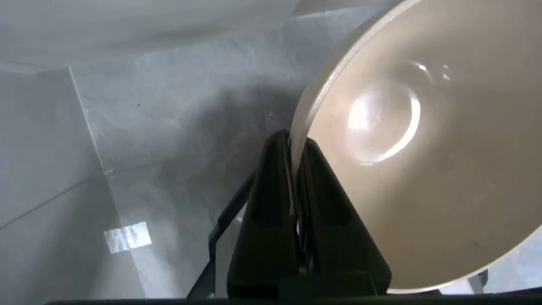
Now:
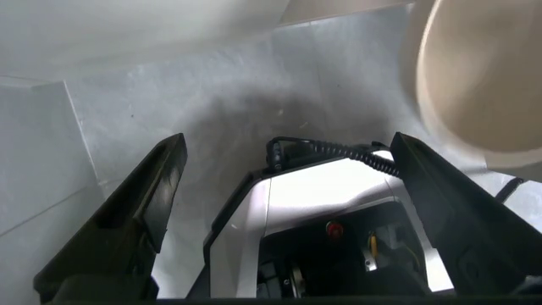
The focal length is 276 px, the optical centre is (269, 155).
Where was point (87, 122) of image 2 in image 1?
[92, 110]
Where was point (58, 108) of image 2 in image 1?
[63, 95]
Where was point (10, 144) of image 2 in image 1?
[14, 132]
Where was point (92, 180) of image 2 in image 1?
[97, 169]
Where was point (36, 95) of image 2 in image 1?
[41, 81]
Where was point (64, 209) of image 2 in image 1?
[69, 199]
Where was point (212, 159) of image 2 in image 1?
[218, 152]
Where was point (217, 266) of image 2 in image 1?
[222, 261]
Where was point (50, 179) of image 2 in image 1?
[54, 168]
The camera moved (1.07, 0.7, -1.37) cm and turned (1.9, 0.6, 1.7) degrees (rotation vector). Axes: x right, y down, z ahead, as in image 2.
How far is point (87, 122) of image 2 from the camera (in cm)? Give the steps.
Match in image 1: (92, 110)
Lens distortion: small
Without the rotation = (92, 110) rotated by (-1.9, -0.6, -1.7) degrees = (88, 124)
Parallax in y = 124 - 122 = 2 px, too small to triangulate
Depth by eye ≈ 60.8 cm
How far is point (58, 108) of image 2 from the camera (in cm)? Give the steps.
Match in image 1: (63, 95)
Lens distortion: small
Without the rotation = (63, 95) rotated by (-1.9, -0.6, -1.7) degrees = (58, 110)
Parallax in y = 110 - 108 = 2 px, too small to triangulate
Depth by eye ≈ 55.2 cm
